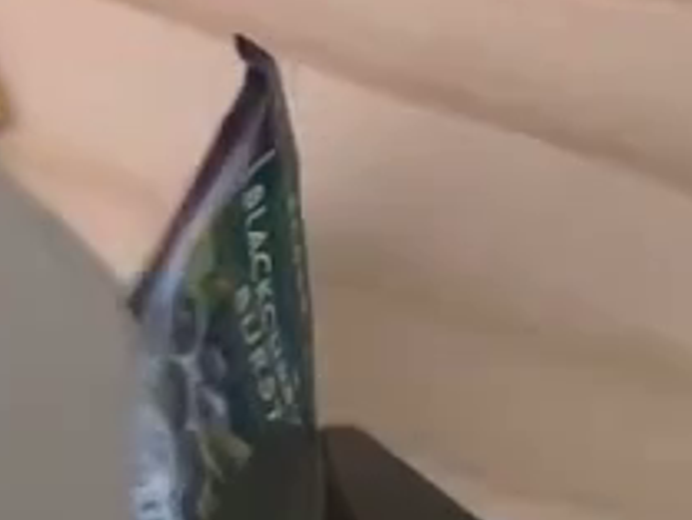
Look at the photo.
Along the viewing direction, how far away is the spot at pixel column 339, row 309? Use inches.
About 7.2 inches.

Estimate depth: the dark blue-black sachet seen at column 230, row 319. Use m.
The camera is 0.125 metres from the dark blue-black sachet seen at column 230, row 319.

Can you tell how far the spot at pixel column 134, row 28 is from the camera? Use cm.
The depth is 19.2 centimetres.

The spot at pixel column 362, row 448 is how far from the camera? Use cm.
Estimated at 9.9 centimetres.

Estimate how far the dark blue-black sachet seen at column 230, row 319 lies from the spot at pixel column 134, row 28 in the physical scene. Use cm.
Around 8.7 centimetres.

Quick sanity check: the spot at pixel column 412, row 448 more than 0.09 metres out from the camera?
Yes

